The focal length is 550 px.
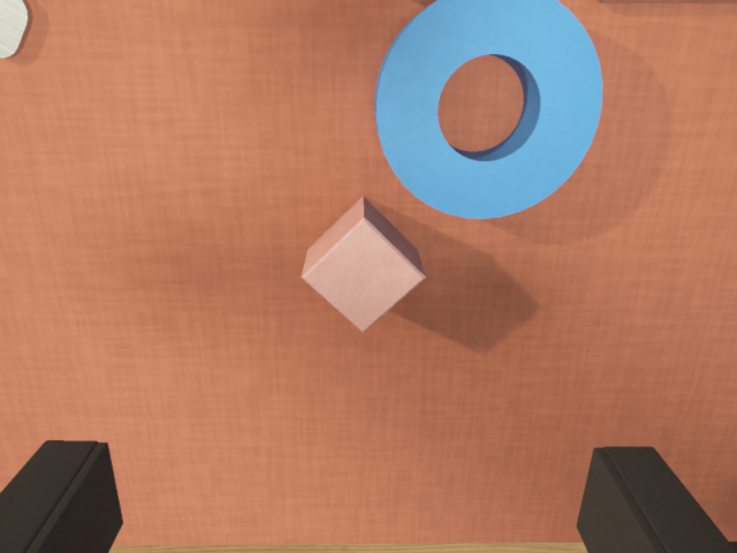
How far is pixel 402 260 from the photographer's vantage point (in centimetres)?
17.9

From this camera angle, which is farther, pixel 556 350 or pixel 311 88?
pixel 556 350

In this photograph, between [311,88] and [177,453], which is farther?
[177,453]

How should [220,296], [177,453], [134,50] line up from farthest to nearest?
[177,453], [220,296], [134,50]

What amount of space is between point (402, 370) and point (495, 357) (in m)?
0.039

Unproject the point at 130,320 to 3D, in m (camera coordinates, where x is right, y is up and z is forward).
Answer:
(-0.093, -0.017, 0.218)

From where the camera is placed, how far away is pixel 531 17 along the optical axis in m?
0.162

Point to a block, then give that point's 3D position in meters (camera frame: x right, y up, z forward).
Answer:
[363, 265], at (-0.002, 0.004, 0.180)

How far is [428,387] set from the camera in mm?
232

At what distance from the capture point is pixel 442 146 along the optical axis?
0.176 m

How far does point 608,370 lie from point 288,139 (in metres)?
0.159

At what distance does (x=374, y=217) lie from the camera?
0.617ft

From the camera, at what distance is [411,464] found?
247 millimetres

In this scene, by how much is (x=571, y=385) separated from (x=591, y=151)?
9.7cm

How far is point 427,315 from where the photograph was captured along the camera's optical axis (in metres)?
0.219

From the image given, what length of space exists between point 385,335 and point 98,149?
12.5 cm

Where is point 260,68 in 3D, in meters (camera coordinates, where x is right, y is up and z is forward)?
(-0.036, 0.069, 0.184)

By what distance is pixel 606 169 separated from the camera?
0.653 ft
